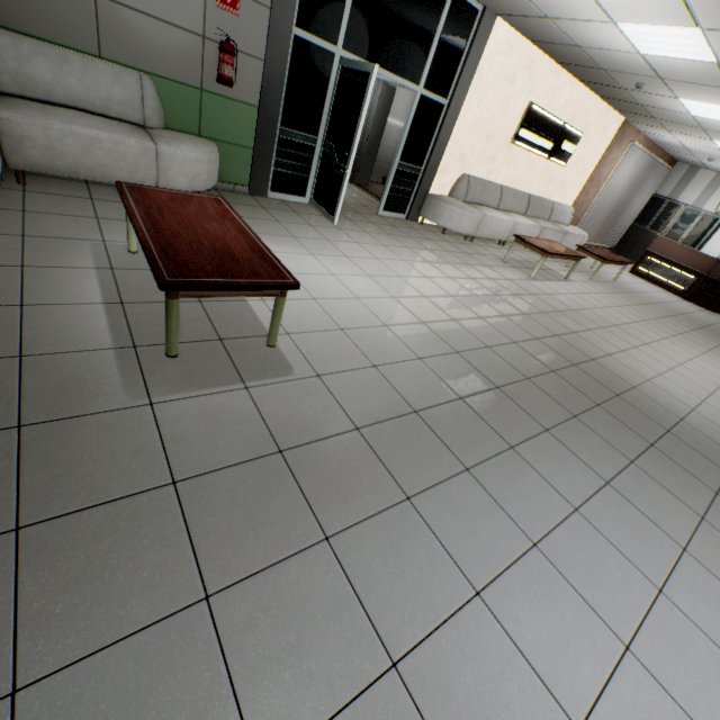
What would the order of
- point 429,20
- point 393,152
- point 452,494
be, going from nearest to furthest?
1. point 452,494
2. point 429,20
3. point 393,152

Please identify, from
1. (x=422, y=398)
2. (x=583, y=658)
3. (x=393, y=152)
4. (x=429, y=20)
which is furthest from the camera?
(x=393, y=152)

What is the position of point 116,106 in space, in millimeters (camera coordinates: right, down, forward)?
(-2585, -2692, 3820)

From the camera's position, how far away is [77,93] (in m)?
3.61

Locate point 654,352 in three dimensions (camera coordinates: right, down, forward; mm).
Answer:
(4281, -106, 5238)

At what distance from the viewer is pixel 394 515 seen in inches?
69.6

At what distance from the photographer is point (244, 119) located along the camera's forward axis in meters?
4.79

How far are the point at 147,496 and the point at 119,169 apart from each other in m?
3.67

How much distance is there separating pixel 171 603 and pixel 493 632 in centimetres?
125

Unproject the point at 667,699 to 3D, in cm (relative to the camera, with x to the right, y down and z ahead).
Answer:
(126, 139, 147)

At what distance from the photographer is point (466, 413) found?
8.63ft

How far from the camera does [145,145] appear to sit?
367 cm

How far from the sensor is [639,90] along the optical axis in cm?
632

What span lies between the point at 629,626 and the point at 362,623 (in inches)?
51.6

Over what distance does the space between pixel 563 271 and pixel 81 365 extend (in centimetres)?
879

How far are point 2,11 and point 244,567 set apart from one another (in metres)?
5.19

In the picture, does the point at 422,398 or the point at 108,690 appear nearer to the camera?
the point at 108,690

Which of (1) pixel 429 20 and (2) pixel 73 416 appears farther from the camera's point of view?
(1) pixel 429 20

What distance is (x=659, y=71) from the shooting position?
5445 mm

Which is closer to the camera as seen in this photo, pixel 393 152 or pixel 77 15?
pixel 77 15

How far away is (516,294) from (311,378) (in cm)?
426

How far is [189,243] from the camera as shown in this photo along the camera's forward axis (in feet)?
7.41

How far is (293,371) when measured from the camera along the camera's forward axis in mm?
2408
